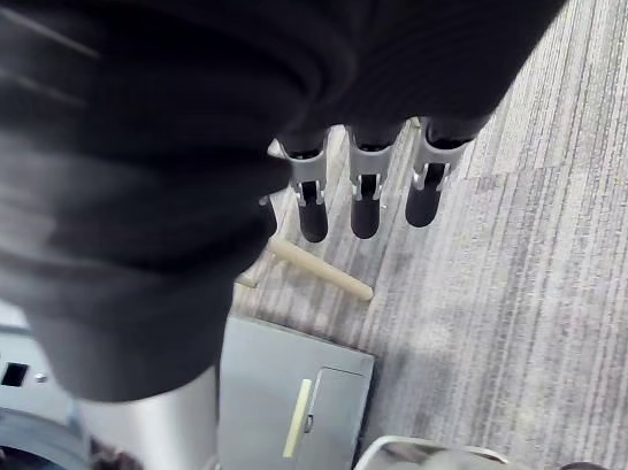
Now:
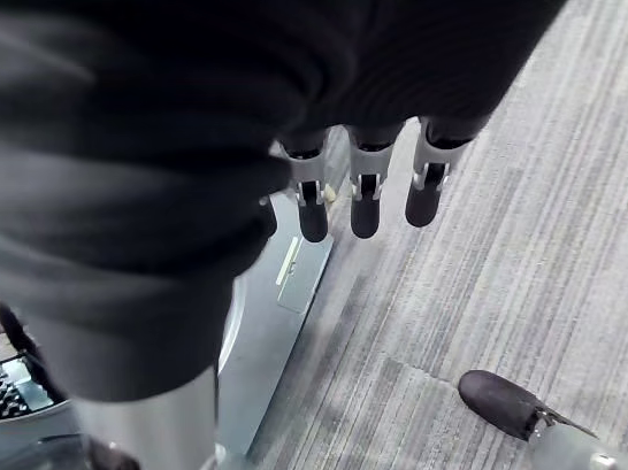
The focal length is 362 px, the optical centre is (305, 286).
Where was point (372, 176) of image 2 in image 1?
on the gripper
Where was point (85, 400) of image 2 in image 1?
on the gripper
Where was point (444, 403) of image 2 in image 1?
out of view
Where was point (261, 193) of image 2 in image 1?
on the gripper
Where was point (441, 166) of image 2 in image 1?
on the gripper
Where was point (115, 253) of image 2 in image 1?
on the gripper
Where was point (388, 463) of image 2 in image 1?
out of view
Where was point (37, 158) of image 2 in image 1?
on the gripper
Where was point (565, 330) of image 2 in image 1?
out of view
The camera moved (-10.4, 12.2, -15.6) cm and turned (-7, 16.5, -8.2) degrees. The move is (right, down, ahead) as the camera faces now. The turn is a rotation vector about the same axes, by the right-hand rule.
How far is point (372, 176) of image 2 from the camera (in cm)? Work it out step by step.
Match in image 1: it moves with the camera, so can't triangulate
Depth ≈ 15.5 cm
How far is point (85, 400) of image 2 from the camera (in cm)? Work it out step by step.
Match in image 1: it moves with the camera, so can't triangulate
Depth ≈ 6.5 cm
